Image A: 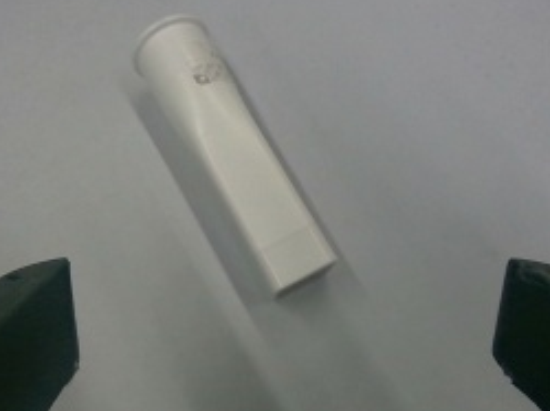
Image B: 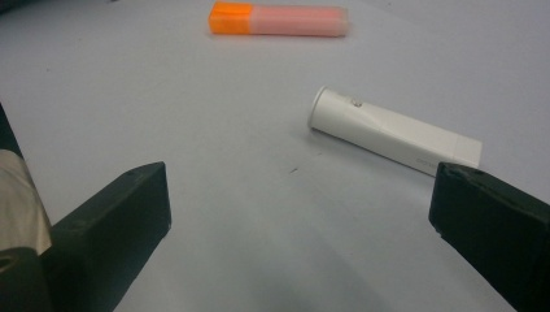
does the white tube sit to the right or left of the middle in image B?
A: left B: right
B: right
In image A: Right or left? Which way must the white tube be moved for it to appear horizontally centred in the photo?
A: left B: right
B: right
